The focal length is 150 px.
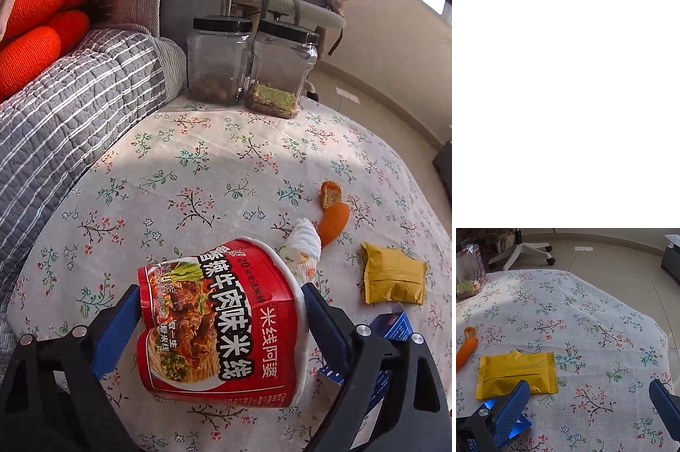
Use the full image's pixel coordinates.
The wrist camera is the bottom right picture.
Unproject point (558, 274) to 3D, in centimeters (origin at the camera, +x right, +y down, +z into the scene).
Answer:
(-3.0, -18.0, 37.6)

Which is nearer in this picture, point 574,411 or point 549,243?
point 574,411

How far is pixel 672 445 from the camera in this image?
0.388 feet

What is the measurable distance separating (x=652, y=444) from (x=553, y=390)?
5.91 inches

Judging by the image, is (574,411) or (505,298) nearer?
(574,411)

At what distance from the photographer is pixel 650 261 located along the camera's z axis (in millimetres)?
1094

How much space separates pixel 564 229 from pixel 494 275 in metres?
1.373

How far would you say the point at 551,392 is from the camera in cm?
18.6

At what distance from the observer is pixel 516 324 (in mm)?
268

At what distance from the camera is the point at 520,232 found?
84.9 cm

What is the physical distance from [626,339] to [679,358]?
0.462 metres

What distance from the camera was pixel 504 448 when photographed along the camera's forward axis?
0.143 m

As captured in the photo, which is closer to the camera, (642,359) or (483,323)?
(642,359)

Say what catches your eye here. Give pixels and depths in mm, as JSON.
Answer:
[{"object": "yellow wrapper", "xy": [516, 373], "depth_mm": 190}, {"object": "peel", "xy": [465, 352], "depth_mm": 218}]

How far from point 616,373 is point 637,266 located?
1.137 metres

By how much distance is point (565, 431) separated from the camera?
156mm

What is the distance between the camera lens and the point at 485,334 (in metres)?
0.259

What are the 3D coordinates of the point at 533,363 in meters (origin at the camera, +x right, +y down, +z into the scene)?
(-0.050, 0.033, 0.200)
